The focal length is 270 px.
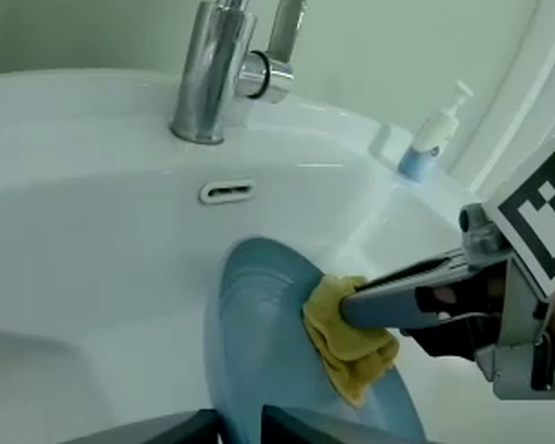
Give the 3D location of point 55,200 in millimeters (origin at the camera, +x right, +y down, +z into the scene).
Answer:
(-129, -18, 134)

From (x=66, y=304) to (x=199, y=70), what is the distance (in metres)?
0.202

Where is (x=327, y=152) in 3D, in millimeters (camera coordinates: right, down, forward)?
(60, -83, 335)

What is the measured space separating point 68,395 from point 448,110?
1.885 feet

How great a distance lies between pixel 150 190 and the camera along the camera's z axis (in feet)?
0.583

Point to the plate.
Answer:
(260, 331)

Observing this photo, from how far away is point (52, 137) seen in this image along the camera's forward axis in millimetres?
160

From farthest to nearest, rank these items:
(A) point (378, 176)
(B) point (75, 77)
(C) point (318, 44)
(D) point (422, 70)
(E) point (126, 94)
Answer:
(D) point (422, 70), (C) point (318, 44), (A) point (378, 176), (E) point (126, 94), (B) point (75, 77)

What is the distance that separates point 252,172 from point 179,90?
0.301ft

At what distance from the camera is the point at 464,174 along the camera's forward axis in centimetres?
116.7

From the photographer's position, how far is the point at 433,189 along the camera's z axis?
0.458 m

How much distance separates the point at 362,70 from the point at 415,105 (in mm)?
287

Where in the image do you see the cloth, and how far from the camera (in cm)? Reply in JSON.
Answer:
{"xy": [347, 349], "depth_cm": 20.0}

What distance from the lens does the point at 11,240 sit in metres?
0.120

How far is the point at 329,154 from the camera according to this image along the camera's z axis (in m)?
0.334

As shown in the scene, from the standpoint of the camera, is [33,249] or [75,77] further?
[75,77]

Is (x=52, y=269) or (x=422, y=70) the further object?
(x=422, y=70)

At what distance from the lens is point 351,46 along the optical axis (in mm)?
532

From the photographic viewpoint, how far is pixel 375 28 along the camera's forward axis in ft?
1.754
